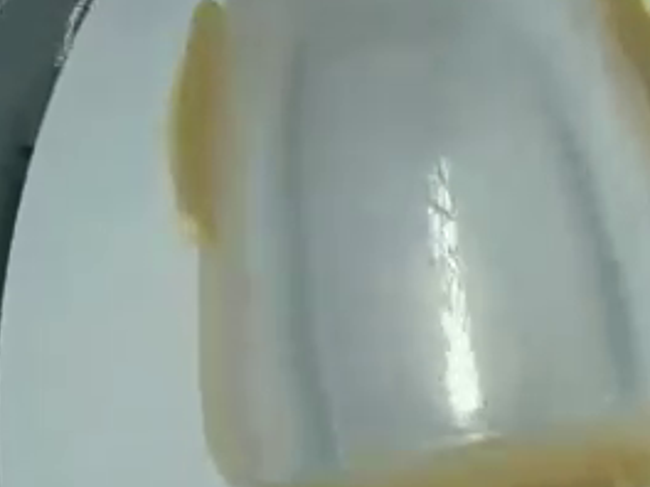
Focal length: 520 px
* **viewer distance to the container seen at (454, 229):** 173 mm
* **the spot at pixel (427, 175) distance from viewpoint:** 185 mm
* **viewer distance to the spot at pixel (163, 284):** 195 mm
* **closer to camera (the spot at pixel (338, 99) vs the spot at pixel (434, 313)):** The spot at pixel (434, 313)
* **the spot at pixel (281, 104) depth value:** 217 mm
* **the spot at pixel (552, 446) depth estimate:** 135 mm
